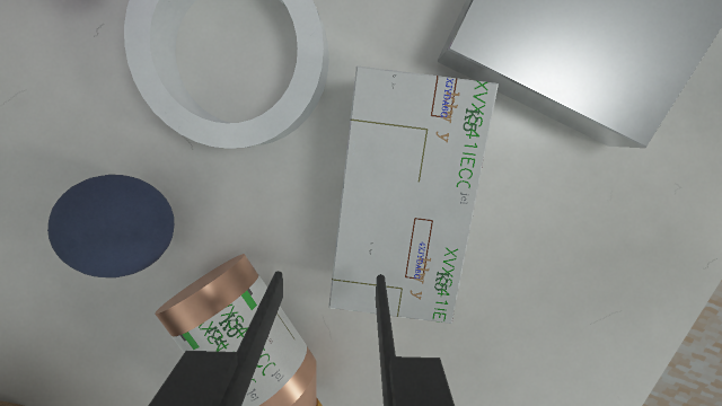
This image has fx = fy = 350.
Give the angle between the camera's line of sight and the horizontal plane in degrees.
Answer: 79
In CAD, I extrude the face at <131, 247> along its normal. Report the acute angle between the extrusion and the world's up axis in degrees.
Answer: 50
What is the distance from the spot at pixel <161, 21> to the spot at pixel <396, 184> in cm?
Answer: 15.1
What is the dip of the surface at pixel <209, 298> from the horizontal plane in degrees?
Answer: 31
